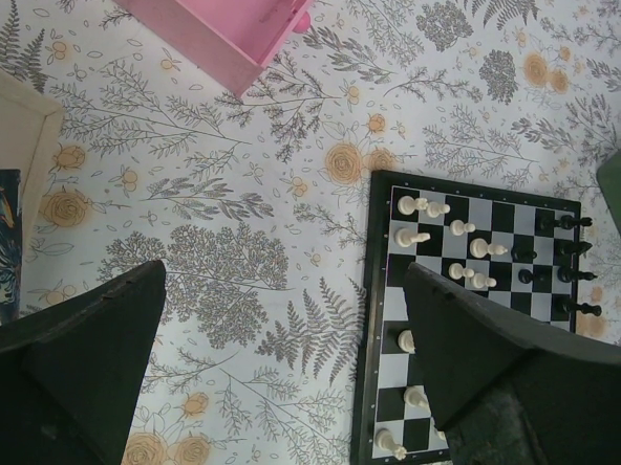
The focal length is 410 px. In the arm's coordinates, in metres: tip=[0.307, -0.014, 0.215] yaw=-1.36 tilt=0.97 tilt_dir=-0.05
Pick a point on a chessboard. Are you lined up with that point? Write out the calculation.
Chessboard: at (512, 219)
Where the gripper would land, going straight down: (196, 253)
Error right in the image: about 0.335 m
Error up in the image: about 0.037 m
Image right, in the arm's axes = (cos(yaw), sin(yaw)) = (cos(-1.36), sin(-1.36)) = (0.209, -0.978)
Image up, in the arm's axes = (-sin(yaw), cos(yaw)) = (0.978, 0.209)
Move = error right * image right + error up * image up = 0.335 * (0.209, -0.978) + 0.037 * (0.978, 0.209) = (0.106, -0.320) m
Target = tip + move = (0.307, -0.014) + (0.106, -0.320) = (0.413, -0.334) m
Length of the move = sqrt(0.106^2 + (-0.320)^2) = 0.337 m
Lined up (within 0.02 m)? 0.337 >= 0.02, so no
